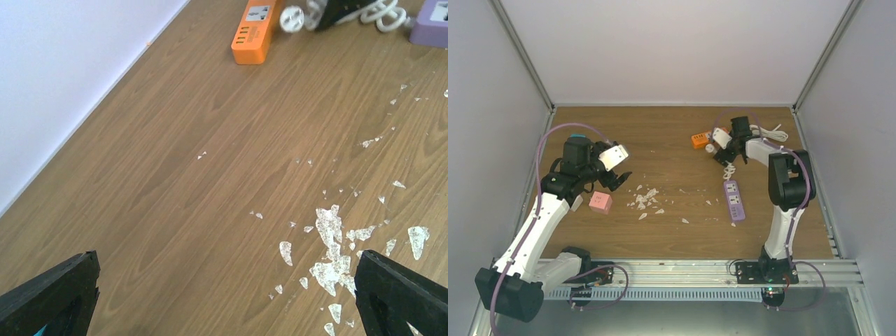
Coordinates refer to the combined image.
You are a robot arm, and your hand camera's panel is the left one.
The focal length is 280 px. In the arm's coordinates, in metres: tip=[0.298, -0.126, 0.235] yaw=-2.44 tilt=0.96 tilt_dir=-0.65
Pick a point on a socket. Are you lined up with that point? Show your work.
Socket: at (252, 31)
Spot straight below the gripper: (289, 297)
Offset right in the image ≈ -0.009 m
Offset up in the image ≈ 0.374 m
Image right, in the arm's axes = (cos(yaw), sin(yaw)) = (cos(-2.44), sin(-2.44)) = (-0.764, -0.645)
Image up, in the arm's axes = (-sin(yaw), cos(yaw)) = (0.645, -0.764)
Move = offset right × image right + offset up × image up = -0.009 × (-0.764, -0.645) + 0.374 × (0.645, -0.764) = (0.248, -0.280) m
New position = tip + move = (0.298, -0.126) + (0.248, -0.280) = (0.546, -0.406) m
Length of the move = √(0.248² + (-0.280)²) = 0.374 m
Lined up (within 0.02 m)? 0.374 ≥ 0.02, so no
